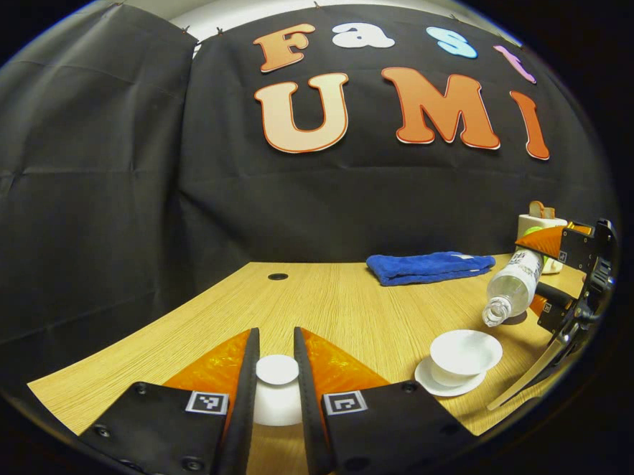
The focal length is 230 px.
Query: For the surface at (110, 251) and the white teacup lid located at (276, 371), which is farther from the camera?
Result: the surface at (110, 251)
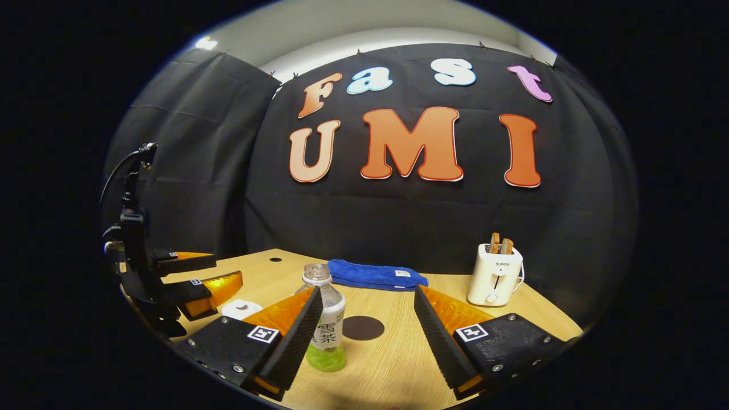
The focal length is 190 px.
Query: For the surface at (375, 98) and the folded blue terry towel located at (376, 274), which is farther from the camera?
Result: the surface at (375, 98)
